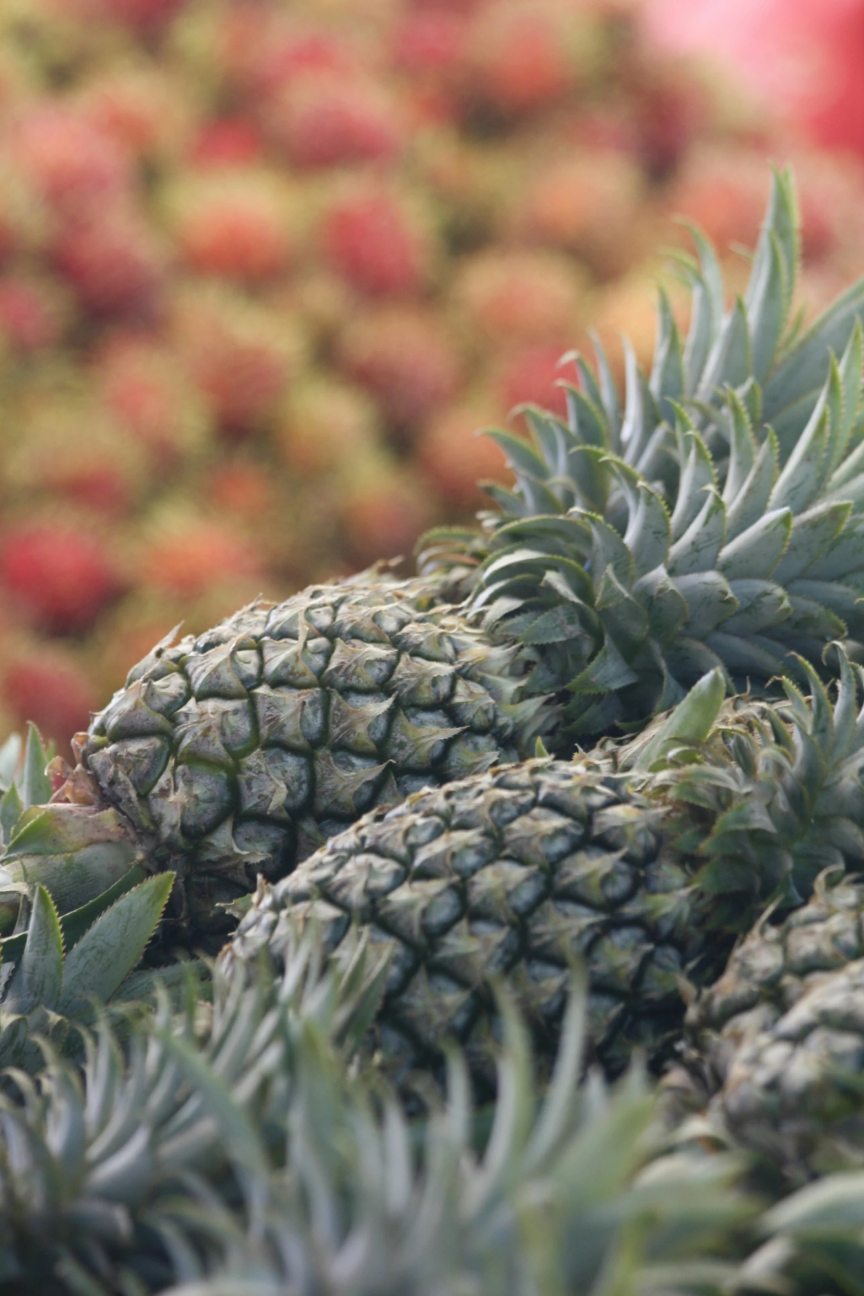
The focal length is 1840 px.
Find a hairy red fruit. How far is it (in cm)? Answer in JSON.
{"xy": [333, 121], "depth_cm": 71.2}
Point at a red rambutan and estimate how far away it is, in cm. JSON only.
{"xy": [236, 355], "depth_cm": 63.9}
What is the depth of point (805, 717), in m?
0.304
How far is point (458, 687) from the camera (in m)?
0.333
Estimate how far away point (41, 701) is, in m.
0.560
